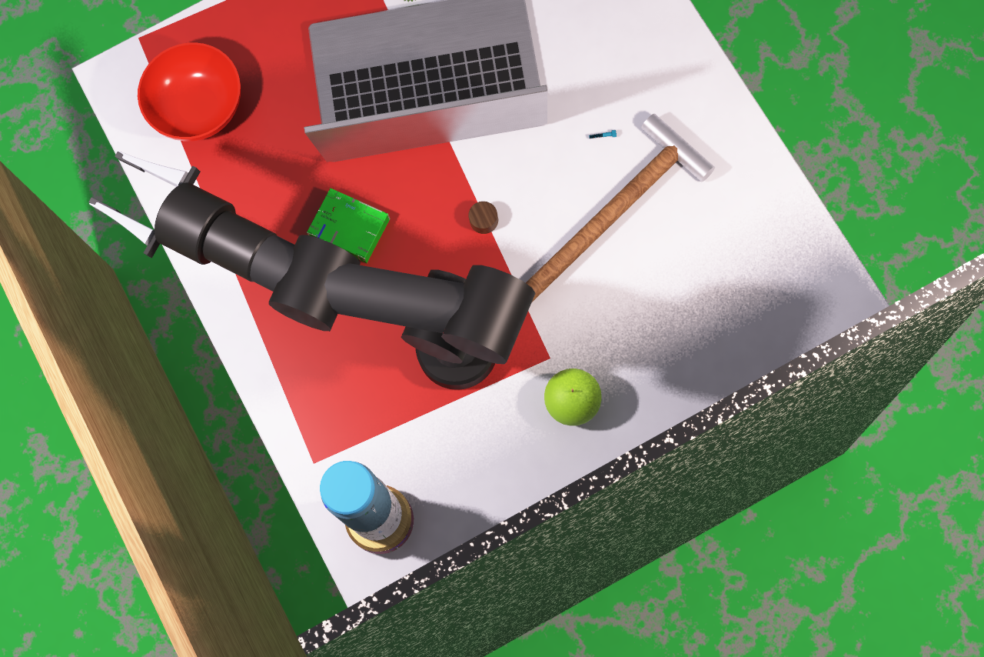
Query: Distance of the bowl at (189, 91) from the lens, in m? Round it.
Result: 2.1
Query: Is the spot at pixel (236, 109) at less than 0.89 m from the camera?
Result: no
Query: Which is further off, the jar at (355, 496) or the box at (349, 225)?
Result: box
Query: Order the cylinder at (483, 217) and the spot at pixel (564, 605) by distance to the camera: which is closest?
Result: cylinder at (483, 217)
Query: Could you work out the distance between the jar at (355, 496) and the box at (349, 225), in m? Round it.
Result: 0.5
Query: Quick one: the spot at pixel (770, 322) or the spot at pixel (116, 165), which is farther out from the camera?
Result: spot at pixel (116, 165)
